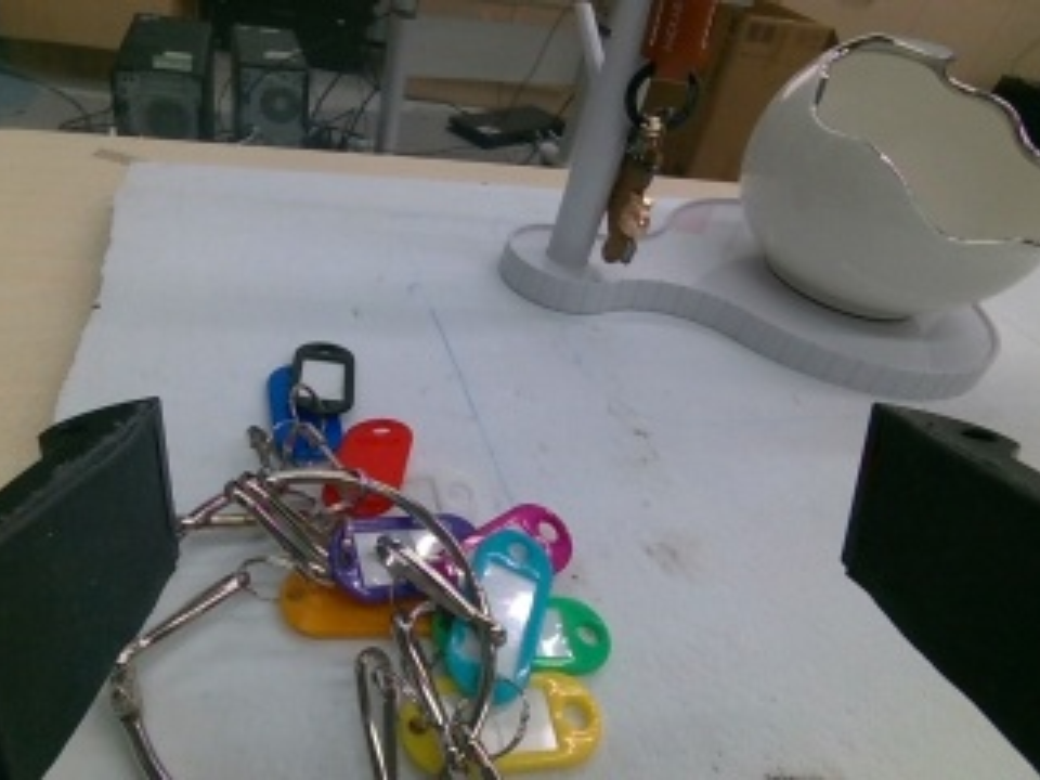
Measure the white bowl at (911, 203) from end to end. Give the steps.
True span: about 12.3 cm
Edges: (788, 86), (992, 290)
Apparent span = sqrt((992 - 788)^2 + (290 - 86)^2) = 288 px
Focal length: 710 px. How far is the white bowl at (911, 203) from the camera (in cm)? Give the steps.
Depth = focal length * true span / apparent span = 710 * 12.3 / 288 = 30.3 cm
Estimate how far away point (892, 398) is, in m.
0.311
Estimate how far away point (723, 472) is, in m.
0.253
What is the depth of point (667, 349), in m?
0.310
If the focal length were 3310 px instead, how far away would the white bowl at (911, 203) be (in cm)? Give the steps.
Depth = focal length * true span / apparent span = 3310 * 12.3 / 288 = 141.4 cm
